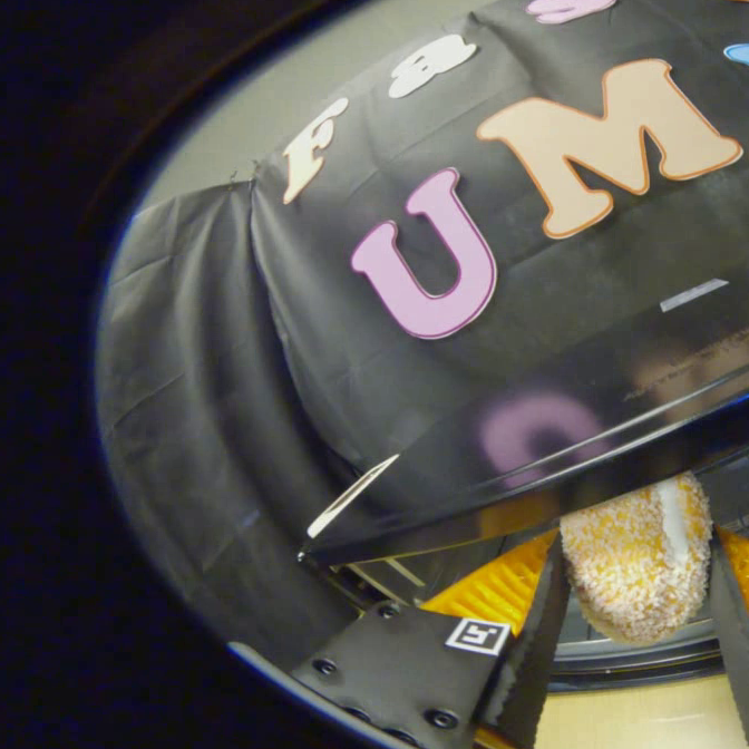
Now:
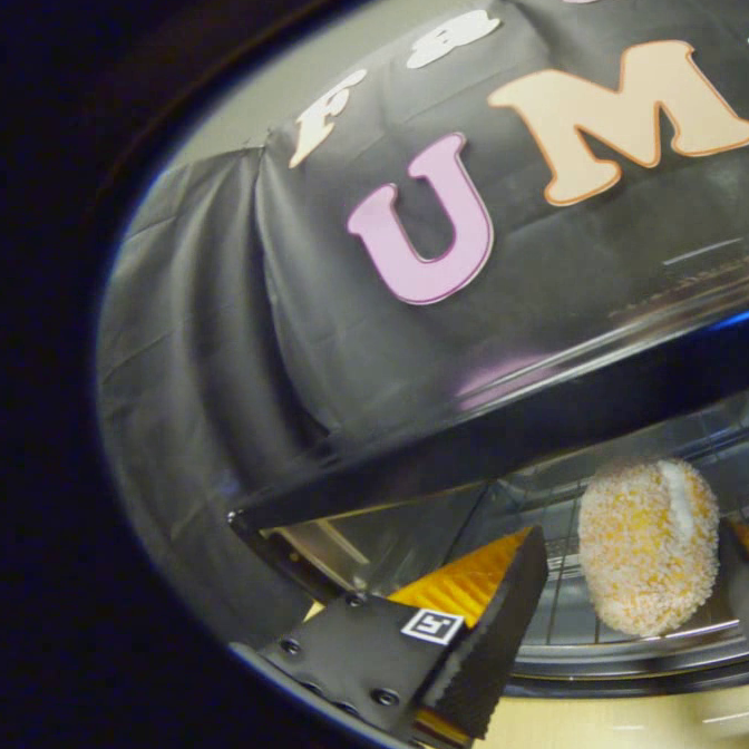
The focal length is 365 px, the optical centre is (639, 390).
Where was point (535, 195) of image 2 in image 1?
[533, 228]
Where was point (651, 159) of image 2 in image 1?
[641, 186]
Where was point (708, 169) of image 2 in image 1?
[696, 191]
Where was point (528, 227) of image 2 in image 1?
[530, 260]
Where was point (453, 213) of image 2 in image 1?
[455, 249]
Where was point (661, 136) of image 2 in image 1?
[648, 161]
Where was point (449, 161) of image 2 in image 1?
[446, 197]
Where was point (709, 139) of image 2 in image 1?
[695, 161]
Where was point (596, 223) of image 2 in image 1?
[595, 252]
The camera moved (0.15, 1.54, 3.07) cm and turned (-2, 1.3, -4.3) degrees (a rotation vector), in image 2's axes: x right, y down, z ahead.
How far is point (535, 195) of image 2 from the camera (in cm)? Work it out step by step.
In image 1: (533, 228)
Lens distortion: too large to triangulate
Estimated depth: about 45.9 cm
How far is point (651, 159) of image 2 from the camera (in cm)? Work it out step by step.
In image 1: (641, 186)
Lens distortion: too large to triangulate
Estimated depth: about 43.1 cm
